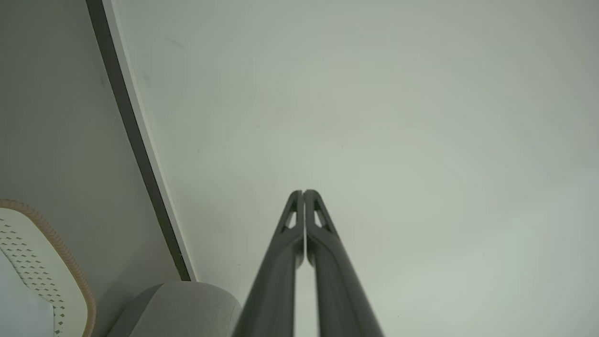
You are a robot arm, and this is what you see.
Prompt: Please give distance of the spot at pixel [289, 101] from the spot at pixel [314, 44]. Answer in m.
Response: 0.145

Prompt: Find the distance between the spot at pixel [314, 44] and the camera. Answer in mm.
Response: 551

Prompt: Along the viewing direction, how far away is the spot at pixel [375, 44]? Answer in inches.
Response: 21.5

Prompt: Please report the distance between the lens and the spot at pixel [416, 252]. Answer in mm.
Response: 833

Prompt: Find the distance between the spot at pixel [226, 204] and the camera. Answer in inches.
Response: 30.1

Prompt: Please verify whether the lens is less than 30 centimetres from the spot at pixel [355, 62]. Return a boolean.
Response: false

